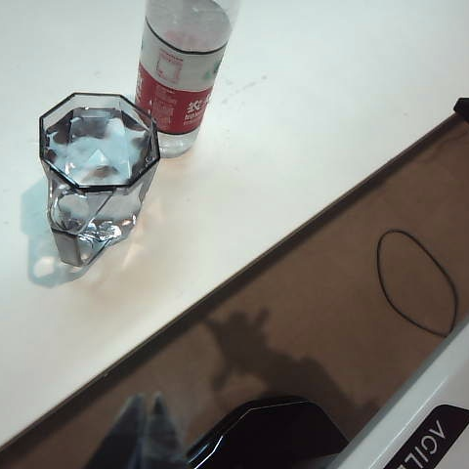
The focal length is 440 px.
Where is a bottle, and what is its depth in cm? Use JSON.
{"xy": [186, 31], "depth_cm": 30.5}
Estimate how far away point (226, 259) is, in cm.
39.0
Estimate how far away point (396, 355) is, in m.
1.052
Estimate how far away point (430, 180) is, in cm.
132.3
